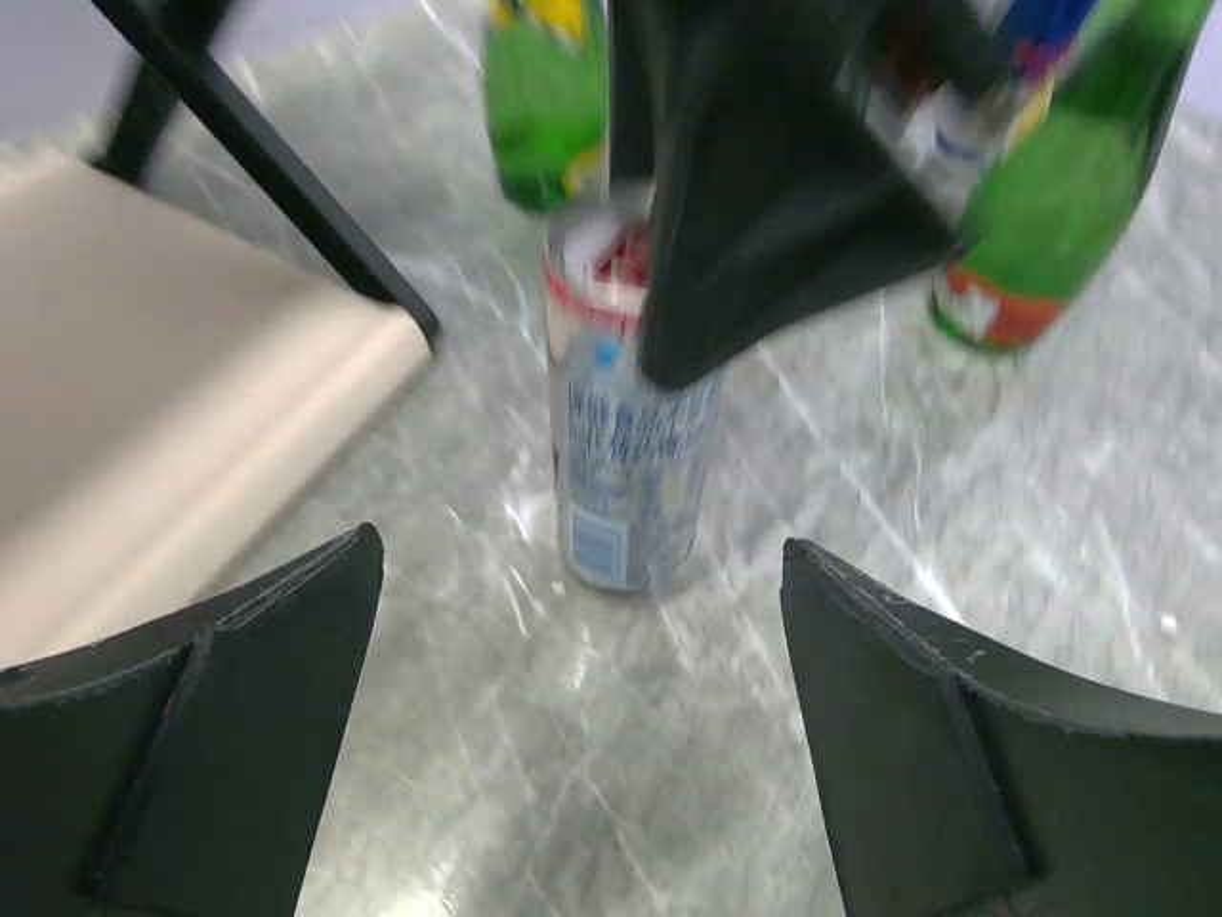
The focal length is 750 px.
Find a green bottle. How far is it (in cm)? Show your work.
Location: (1051, 211)
Opposite edges: (1030, 133), (1136, 206)
Apparent size = √((1136 - 1030)² + (206 - 133)²) = 129 px
Physical size ≈ 5.5 cm
Depth = focal length × physical size / apparent size = 750 × 5.5 / 129 = 32.0 cm
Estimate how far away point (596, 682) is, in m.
0.273
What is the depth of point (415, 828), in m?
0.243
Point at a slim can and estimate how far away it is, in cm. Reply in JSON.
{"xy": [631, 440], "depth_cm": 20.9}
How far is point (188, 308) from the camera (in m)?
0.338
